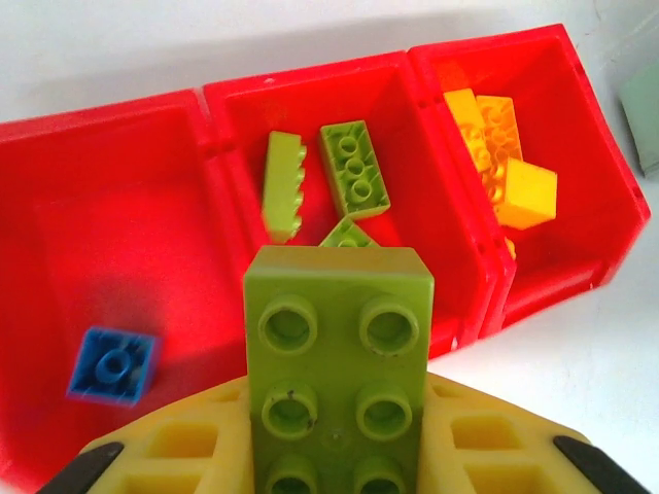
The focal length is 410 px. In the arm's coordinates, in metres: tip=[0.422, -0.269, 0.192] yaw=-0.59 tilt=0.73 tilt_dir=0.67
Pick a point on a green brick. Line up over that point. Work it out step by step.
Green brick: at (339, 330)
Spot straight below the gripper: (336, 397)
Offset right in the picture ≈ -0.006 m
Offset up in the picture ≈ 0.015 m
Picture right, in the arm's axes = (cos(yaw), sin(yaw)) = (cos(-0.59), sin(-0.59)) = (0.831, -0.556)
Picture up, in the arm's axes = (-sin(yaw), cos(yaw)) = (0.556, 0.831)
Move = offset right * picture right + offset up * picture up = -0.006 * (0.831, -0.556) + 0.015 * (0.556, 0.831) = (0.003, 0.016) m
Goal = tip + move = (0.422, -0.269) + (0.003, 0.016) = (0.425, -0.253) m
Distance to move = sqrt(0.003^2 + 0.016^2) = 0.016 m
Lined up to begin with (within 0.02 m)? 0.016 < 0.02, so yes
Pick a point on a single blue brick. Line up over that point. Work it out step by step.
Single blue brick: at (113, 362)
Spot straight below the gripper: (336, 397)
Offset right in the picture ≈ -0.079 m
Offset up in the picture ≈ 0.005 m
Picture right, in the arm's axes = (cos(yaw), sin(yaw)) = (cos(-0.59), sin(-0.59)) = (0.831, -0.556)
Picture up, in the arm's axes = (-sin(yaw), cos(yaw)) = (0.556, 0.831)
Move = offset right * picture right + offset up * picture up = -0.079 * (0.831, -0.556) + 0.005 * (0.556, 0.831) = (-0.063, 0.048) m
Goal = tip + move = (0.422, -0.269) + (-0.063, 0.048) = (0.359, -0.221) m
Distance to move = sqrt((-0.063)^2 + 0.048^2) = 0.079 m
Lined up to begin with (within 0.02 m)? 0.079 >= 0.02, so no
